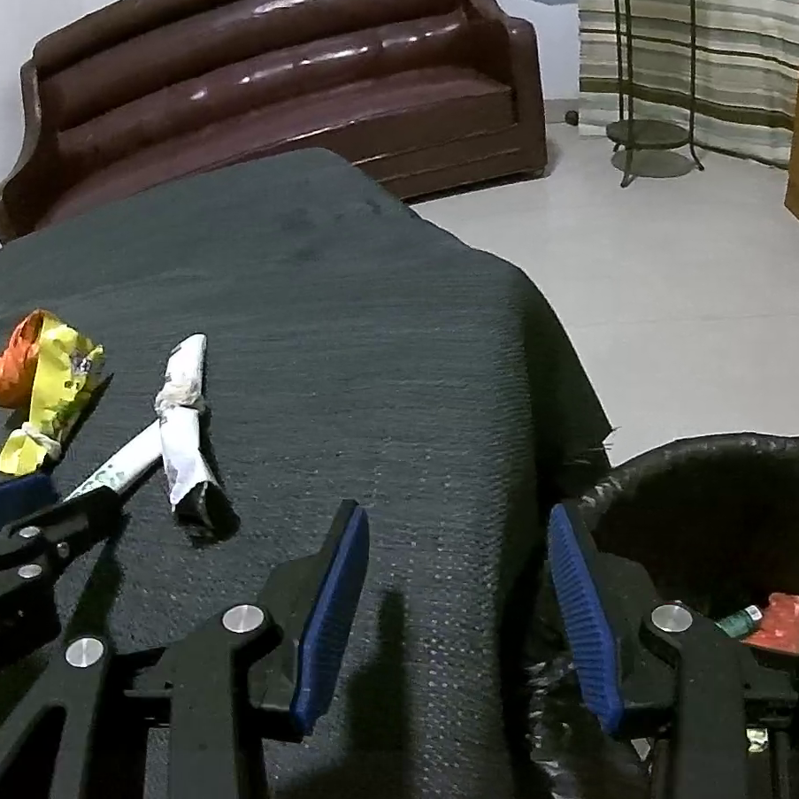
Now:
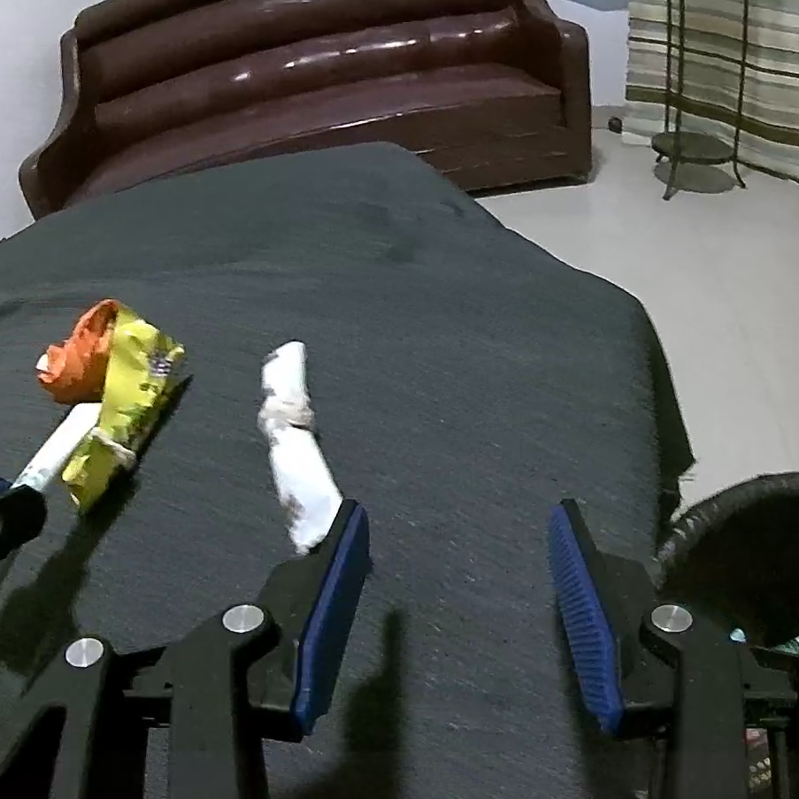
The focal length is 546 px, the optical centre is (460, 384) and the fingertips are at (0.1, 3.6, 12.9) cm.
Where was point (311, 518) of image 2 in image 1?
[182, 479]
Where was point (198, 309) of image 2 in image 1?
[125, 316]
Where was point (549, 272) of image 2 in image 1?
[445, 256]
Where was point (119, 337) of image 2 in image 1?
[45, 341]
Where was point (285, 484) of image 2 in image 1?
[167, 455]
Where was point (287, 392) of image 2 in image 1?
[181, 377]
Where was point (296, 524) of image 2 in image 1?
[174, 488]
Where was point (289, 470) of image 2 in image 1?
[172, 443]
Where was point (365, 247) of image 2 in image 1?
[283, 248]
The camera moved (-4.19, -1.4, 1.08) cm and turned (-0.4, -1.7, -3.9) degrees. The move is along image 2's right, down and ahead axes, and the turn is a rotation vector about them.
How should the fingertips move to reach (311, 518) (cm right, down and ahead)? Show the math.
Match in image 1: (182, 479)
Lens distortion: too large to triangulate
Estimated depth: about 14.6 cm
Right of the camera: about -4.2 cm
Down from the camera: about 3.8 cm
From the fingertips = (right, down, depth) - fingertips = (-4.2, 3.8, 14.6) - (0.1, 3.6, 12.9) = (-4.3, 0.2, 1.7) cm
Between the fingers? no
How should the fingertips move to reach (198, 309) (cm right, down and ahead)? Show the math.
Match in image 1: (125, 316)
Lens distortion: too large to triangulate
Estimated depth: about 26.6 cm
Right of the camera: about -14.0 cm
Down from the camera: about -4.0 cm
From the fingertips = (right, down, depth) - fingertips = (-14.0, -4.0, 26.6) - (0.1, 3.6, 12.9) = (-14.1, -7.6, 13.7) cm
Between the fingers? no
